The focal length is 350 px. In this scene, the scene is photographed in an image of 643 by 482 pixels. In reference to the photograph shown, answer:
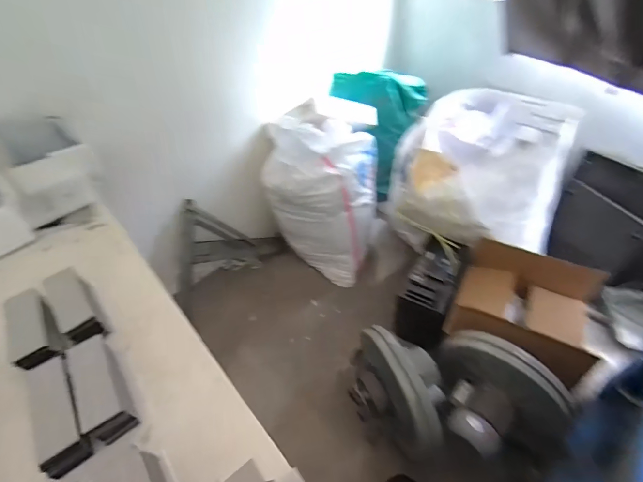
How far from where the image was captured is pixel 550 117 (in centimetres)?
134.8

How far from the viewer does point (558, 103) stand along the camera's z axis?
1.306 meters

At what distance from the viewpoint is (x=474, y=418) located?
94.8cm

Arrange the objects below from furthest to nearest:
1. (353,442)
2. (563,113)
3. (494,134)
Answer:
(494,134)
(563,113)
(353,442)

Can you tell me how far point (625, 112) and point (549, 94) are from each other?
0.262 m

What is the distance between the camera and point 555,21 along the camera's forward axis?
1.164 meters

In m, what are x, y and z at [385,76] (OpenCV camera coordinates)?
(0.274, -0.707, 1.501)

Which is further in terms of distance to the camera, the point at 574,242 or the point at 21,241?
the point at 574,242

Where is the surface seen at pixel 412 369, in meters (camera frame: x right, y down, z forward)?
(0.245, 0.345, 0.938)

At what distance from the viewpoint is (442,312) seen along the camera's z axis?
1.206m

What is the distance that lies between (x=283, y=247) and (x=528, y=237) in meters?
1.115

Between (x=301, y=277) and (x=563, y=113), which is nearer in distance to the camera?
(x=563, y=113)

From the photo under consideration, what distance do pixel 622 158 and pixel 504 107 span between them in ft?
1.509

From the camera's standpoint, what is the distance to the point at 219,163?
1.941 metres

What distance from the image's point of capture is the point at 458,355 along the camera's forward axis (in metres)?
1.095

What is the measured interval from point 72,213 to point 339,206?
0.867 meters

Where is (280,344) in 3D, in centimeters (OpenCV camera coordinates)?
(-19.1, 48.0, 161.5)

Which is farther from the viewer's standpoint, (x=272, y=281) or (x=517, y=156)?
(x=272, y=281)

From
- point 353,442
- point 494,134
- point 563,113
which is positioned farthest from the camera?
point 494,134

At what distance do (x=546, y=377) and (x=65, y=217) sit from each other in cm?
132.1

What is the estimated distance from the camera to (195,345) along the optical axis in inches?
25.04

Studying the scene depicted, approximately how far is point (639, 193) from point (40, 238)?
74.44 inches

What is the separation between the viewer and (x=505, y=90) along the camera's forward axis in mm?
1481
